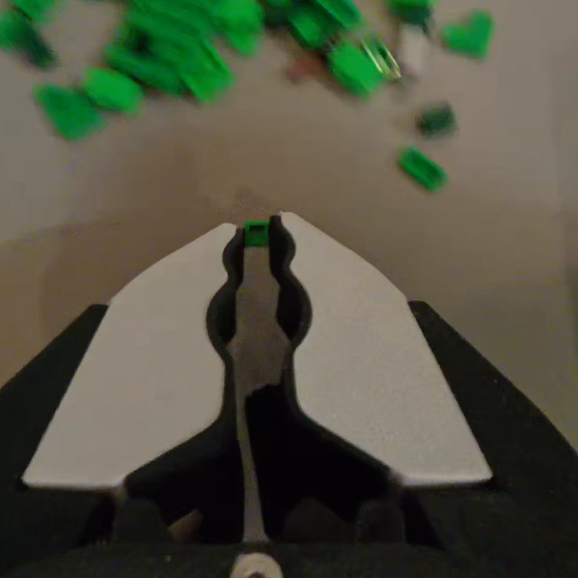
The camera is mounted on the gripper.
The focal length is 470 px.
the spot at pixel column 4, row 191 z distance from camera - 6.8 in
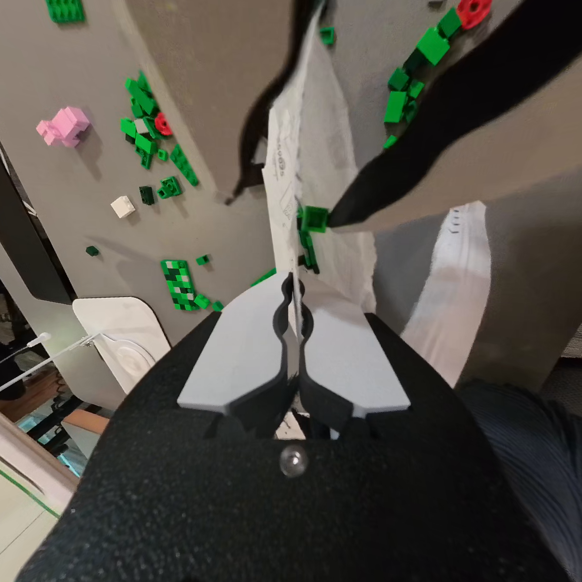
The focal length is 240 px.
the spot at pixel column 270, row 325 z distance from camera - 3.5 in
